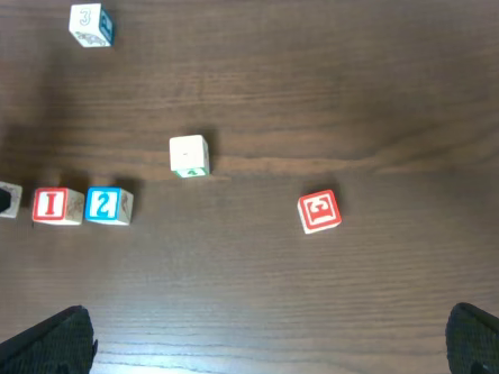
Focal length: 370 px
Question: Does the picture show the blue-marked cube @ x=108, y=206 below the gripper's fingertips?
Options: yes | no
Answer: no

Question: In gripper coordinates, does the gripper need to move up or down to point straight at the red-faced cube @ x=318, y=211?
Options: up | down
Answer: down

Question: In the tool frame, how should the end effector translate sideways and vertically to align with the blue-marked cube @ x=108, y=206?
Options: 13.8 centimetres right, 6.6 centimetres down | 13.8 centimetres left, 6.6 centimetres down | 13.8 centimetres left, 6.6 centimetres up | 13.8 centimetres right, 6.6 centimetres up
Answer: 13.8 centimetres left, 6.6 centimetres down

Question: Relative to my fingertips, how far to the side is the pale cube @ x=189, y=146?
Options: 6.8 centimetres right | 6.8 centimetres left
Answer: 6.8 centimetres left

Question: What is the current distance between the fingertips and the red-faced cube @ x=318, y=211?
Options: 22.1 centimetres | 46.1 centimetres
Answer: 22.1 centimetres

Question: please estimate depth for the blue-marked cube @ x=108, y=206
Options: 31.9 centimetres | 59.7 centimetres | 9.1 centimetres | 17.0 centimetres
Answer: 31.9 centimetres

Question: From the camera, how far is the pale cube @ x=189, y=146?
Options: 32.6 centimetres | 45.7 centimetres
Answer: 32.6 centimetres

